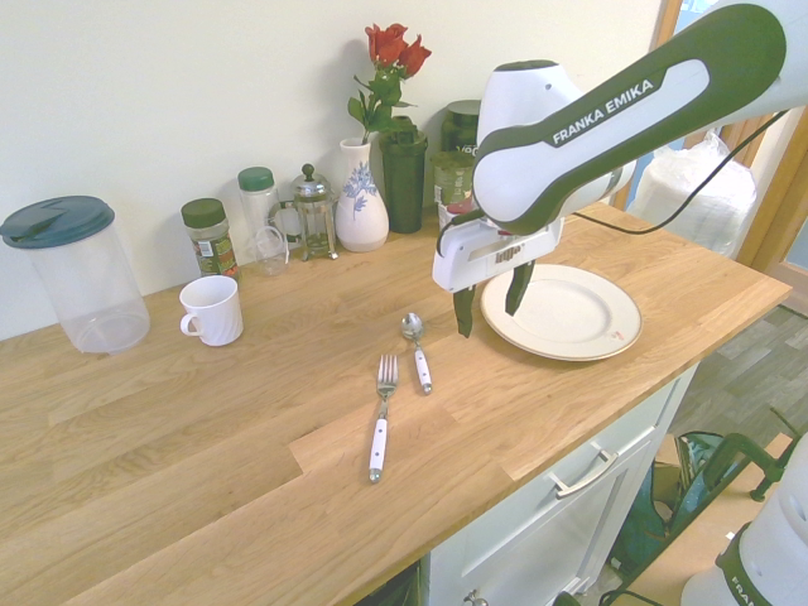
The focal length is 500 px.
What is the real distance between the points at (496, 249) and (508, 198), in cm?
19.0
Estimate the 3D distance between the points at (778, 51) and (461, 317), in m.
0.448
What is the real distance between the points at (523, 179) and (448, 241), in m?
0.171
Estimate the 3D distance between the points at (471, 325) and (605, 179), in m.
0.281
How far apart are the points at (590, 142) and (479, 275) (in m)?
0.268
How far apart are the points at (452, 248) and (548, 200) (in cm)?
17.3
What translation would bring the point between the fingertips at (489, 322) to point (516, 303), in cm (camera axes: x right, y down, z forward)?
3.9, -2.8, -0.5
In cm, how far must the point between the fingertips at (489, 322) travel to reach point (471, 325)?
5.1
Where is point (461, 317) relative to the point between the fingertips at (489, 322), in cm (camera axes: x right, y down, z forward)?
-4.5, -0.9, -4.1
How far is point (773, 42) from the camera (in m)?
0.291
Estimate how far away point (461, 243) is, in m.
0.578
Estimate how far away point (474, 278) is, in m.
0.624
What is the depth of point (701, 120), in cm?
32.8
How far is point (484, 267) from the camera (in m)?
0.623
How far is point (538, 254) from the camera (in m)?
0.674
